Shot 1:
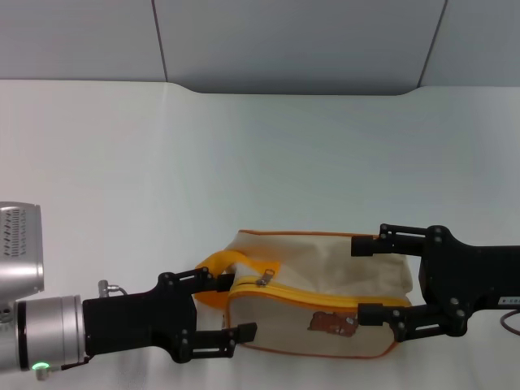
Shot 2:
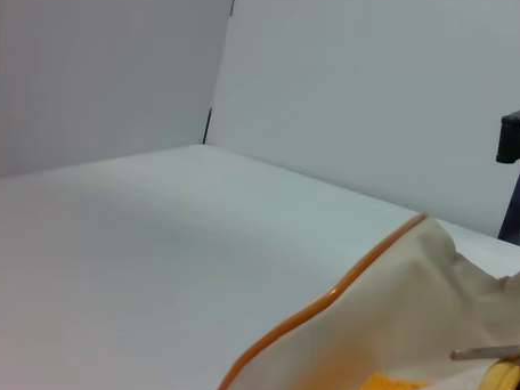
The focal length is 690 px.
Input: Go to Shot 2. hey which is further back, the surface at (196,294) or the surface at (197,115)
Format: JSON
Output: {"result": "surface at (197,115)"}
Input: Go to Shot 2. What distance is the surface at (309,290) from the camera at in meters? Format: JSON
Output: {"result_m": 0.541}
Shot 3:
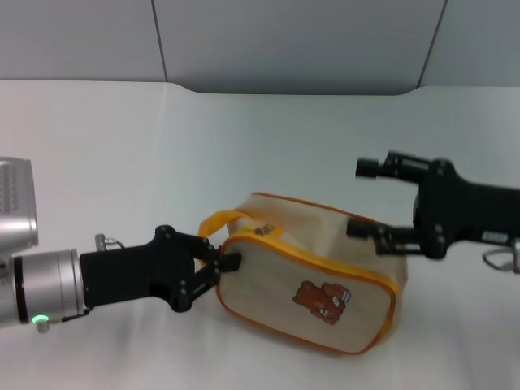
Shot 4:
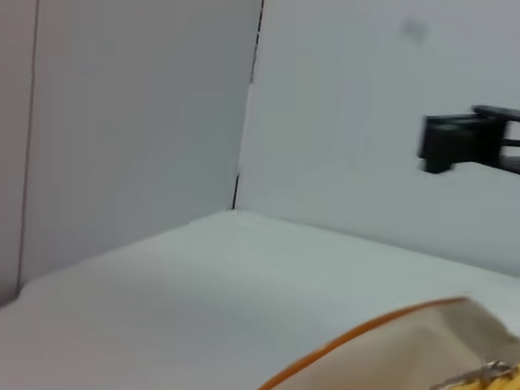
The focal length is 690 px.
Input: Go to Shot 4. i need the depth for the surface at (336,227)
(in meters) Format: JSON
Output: {"result_m": 0.931}
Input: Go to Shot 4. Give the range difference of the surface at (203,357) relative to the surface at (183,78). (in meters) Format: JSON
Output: {"result_m": -0.263}
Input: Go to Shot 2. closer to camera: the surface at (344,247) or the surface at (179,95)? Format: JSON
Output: {"result": "surface at (344,247)"}
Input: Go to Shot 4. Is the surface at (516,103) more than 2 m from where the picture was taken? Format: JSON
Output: {"result": false}
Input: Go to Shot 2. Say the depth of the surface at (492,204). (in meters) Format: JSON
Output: {"result_m": 0.844}
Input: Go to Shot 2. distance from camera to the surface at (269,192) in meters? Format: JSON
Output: {"result_m": 0.795}
